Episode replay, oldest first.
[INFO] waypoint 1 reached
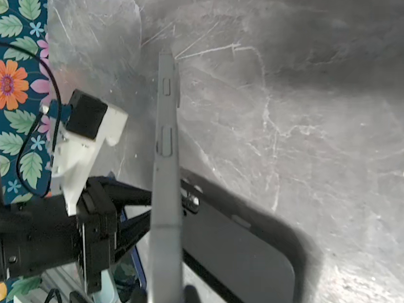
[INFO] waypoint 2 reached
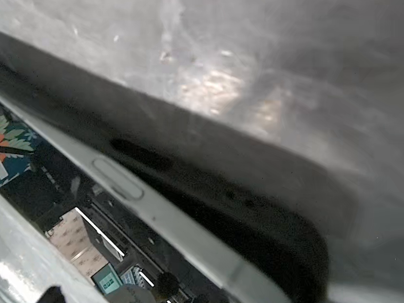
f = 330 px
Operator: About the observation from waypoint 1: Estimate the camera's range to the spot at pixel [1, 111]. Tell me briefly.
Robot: Roughly 677 mm.
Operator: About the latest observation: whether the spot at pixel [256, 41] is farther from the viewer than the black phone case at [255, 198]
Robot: no
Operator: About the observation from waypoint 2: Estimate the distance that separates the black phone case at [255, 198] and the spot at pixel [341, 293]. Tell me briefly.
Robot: About 30 mm, straight-line.
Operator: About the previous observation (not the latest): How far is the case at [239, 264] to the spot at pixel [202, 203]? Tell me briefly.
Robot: It comes to 59 mm.
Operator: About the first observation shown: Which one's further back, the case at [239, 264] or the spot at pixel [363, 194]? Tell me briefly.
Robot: the case at [239, 264]
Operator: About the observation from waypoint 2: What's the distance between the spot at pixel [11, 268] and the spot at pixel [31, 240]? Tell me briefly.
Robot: Close to 77 mm.
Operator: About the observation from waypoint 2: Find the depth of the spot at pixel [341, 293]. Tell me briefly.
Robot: I'd estimate 91 mm.
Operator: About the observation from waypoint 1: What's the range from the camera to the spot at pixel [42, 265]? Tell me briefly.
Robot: Roughly 258 mm.
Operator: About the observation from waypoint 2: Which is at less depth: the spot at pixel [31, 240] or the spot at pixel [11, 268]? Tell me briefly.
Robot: Should be the spot at pixel [31, 240].
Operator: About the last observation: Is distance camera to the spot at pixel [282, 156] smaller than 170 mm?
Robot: yes
